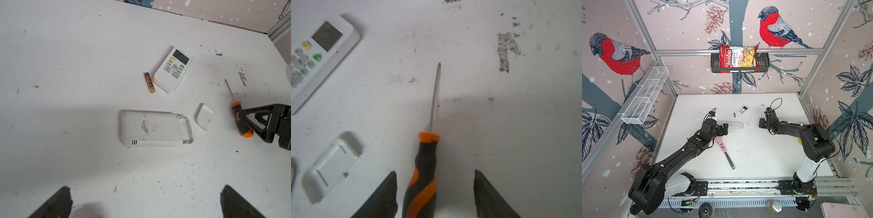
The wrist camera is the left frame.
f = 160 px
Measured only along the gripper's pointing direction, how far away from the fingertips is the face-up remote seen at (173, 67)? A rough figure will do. The face-up remote seen at (173, 67): 11 in.
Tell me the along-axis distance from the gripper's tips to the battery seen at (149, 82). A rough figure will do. Close to 9 in.
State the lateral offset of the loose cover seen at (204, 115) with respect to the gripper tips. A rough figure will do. Best guess: 5 in right.
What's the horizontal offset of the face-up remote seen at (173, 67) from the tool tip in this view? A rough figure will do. Should be 3 in right.
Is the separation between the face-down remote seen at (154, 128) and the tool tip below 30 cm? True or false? True.
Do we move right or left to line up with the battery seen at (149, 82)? My answer: right.
